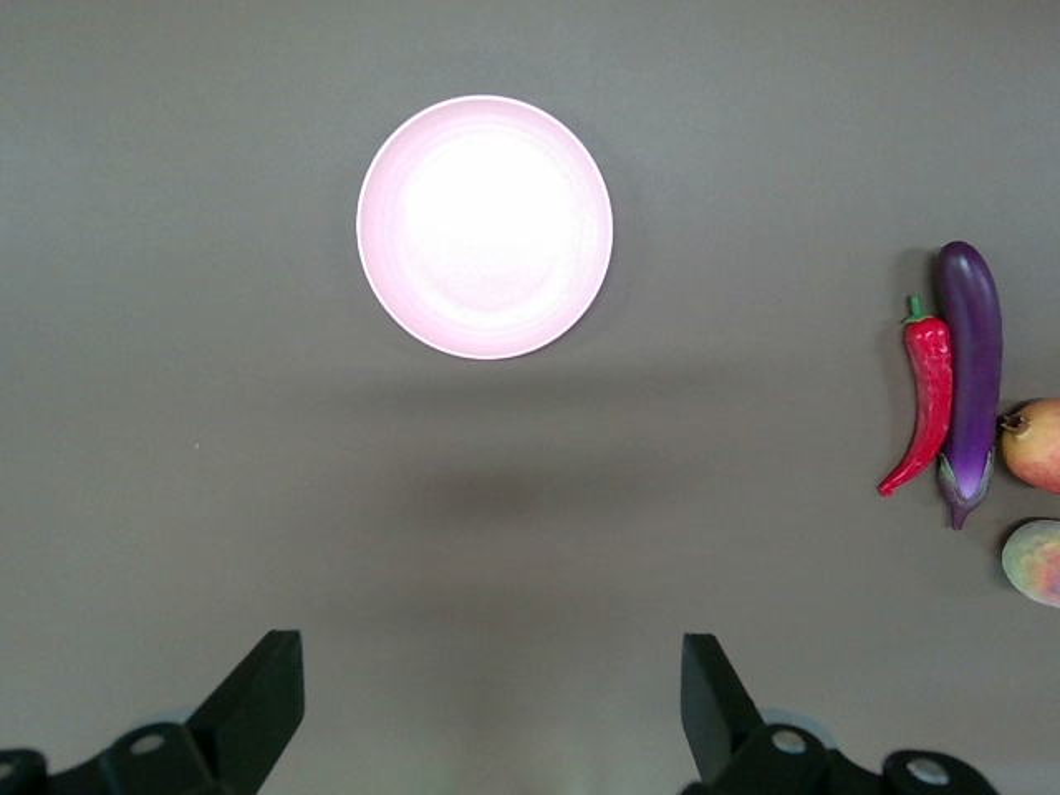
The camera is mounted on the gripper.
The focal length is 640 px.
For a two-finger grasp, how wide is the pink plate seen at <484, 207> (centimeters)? 19.7 cm
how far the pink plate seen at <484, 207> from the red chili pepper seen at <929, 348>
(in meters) 0.375 m
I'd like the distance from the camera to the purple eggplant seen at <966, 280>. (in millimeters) 494 mm
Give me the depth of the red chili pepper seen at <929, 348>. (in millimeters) 515 mm
